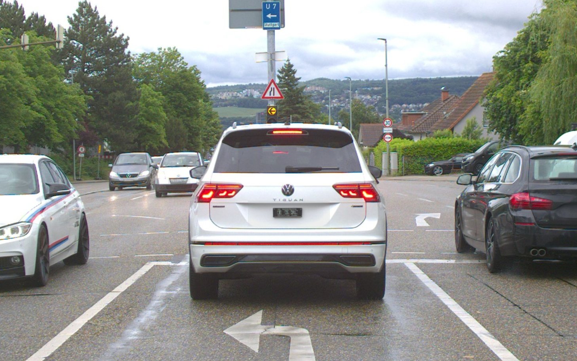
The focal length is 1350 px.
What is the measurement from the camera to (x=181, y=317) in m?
11.7

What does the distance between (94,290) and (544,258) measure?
4.67 m

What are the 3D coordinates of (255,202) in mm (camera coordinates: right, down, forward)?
(-282, 192, 11710)

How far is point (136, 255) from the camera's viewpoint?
18481mm

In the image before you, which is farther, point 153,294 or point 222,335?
point 153,294

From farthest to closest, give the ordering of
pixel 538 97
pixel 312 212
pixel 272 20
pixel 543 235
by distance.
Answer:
pixel 538 97 → pixel 272 20 → pixel 543 235 → pixel 312 212

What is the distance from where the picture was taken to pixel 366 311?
12102 mm

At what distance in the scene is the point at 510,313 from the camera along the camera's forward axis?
39.1 ft

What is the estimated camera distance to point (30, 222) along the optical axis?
14500mm

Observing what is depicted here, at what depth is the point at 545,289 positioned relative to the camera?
1385 cm

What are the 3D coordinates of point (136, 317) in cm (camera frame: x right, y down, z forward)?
(-130, 116, 1156)

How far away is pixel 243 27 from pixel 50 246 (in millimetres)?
34390

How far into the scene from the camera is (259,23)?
4836 centimetres

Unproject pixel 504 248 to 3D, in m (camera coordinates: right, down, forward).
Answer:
(2.43, 0.76, 15.23)

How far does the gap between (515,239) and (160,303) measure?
4.18m

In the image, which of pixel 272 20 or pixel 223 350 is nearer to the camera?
pixel 223 350

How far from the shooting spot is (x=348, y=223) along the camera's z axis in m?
11.8

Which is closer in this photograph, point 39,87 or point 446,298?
point 446,298

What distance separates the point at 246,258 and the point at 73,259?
4.78m

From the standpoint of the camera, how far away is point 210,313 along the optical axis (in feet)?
39.1

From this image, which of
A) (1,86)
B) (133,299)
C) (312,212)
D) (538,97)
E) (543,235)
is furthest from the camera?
(1,86)

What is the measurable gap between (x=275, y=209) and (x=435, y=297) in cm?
209

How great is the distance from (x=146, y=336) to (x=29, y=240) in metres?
4.20
